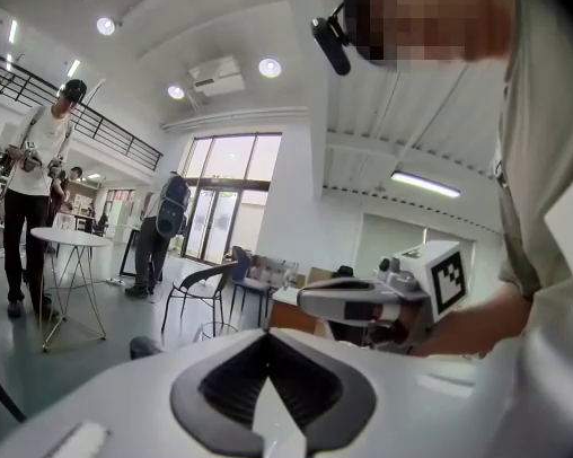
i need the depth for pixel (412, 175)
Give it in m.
2.223 m

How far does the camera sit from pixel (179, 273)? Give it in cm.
273.6 cm

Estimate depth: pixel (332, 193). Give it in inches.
165.0 in

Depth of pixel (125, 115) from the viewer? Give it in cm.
343.3 cm

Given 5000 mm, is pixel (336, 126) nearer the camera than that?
Yes

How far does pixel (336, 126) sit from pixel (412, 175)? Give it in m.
1.281 m

